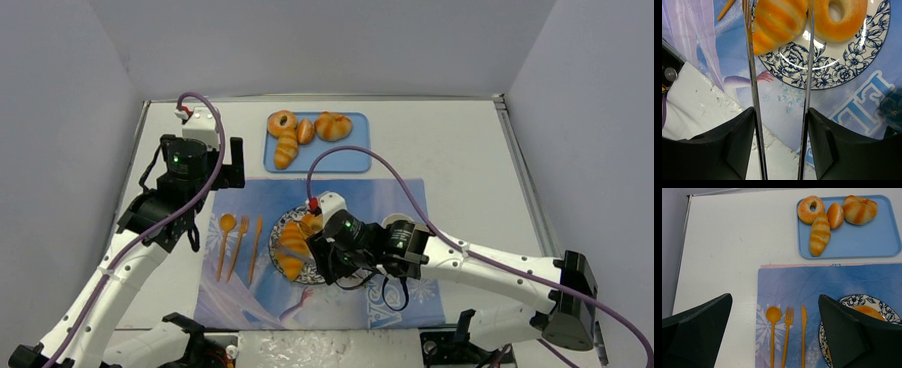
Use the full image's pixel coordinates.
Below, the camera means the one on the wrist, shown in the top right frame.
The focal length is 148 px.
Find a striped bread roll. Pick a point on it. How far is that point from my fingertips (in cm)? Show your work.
Where the fingertips would meet: at (780, 110), depth ≈ 14.9 cm
Striped bread roll: at (778, 20), depth ≈ 20.1 cm
Forward = object depth - fingertip depth = 20.1 - 14.9 = 5.2 cm
Right of the fingertips ≈ -0.3 cm
Down from the fingertips ≈ -11.4 cm
Straight-line distance = √(forward² + right² + down²) = √(5.2² + (-0.3)² + (-11.4)²) = 12.5 cm
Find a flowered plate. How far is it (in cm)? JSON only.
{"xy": [838, 75], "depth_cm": 24.9}
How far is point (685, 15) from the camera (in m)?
0.287
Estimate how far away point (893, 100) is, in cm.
22.4
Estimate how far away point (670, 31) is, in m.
0.295
